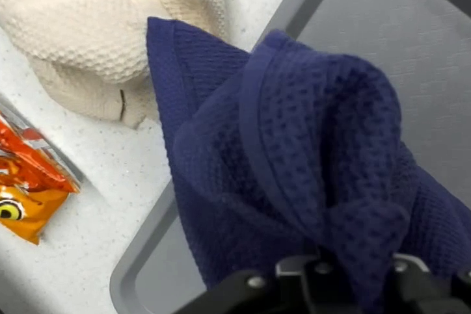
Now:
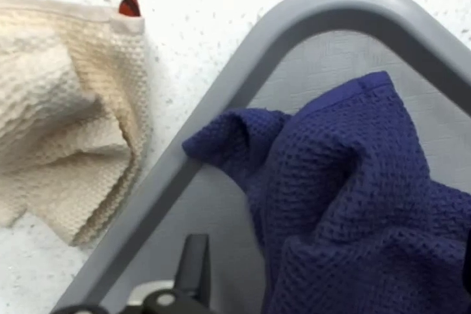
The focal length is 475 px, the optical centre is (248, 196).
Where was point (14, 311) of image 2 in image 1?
[141, 190]
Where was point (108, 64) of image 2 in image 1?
[197, 6]
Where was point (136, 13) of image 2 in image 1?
out of view
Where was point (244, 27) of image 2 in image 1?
out of view
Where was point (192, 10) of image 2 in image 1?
out of view
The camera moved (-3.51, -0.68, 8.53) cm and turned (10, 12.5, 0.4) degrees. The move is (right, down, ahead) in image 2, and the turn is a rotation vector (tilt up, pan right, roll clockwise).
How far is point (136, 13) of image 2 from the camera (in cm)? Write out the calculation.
Same point in image 1: out of view, so can't triangulate
Depth by eye: about 20.4 cm
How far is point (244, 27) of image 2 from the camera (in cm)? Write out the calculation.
Same point in image 1: out of view, so can't triangulate
Depth by eye: about 24.0 cm
